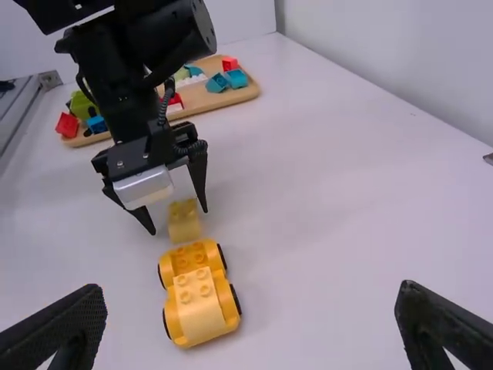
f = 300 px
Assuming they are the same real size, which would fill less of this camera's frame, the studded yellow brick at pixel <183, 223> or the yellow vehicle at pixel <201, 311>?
the studded yellow brick

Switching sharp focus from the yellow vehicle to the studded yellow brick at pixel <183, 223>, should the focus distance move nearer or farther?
farther

